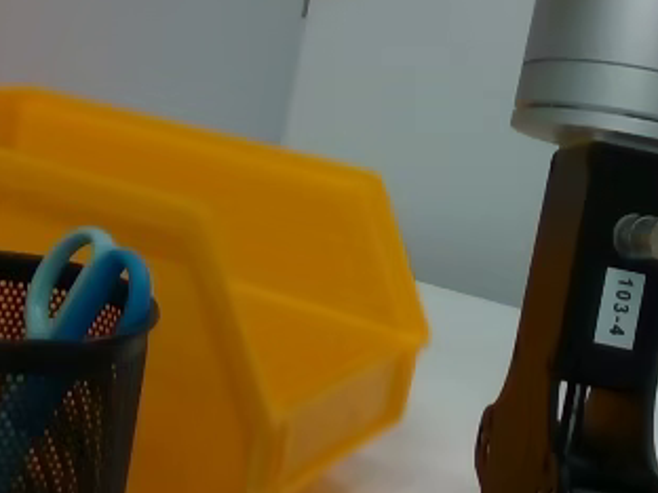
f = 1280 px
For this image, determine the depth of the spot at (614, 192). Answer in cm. 31.4
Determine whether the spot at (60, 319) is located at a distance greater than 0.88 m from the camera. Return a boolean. False
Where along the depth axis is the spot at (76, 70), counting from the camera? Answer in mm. 675
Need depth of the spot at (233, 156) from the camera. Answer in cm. 54.3
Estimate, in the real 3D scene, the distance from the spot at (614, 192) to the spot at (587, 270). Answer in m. 0.020
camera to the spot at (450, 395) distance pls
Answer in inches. 25.6
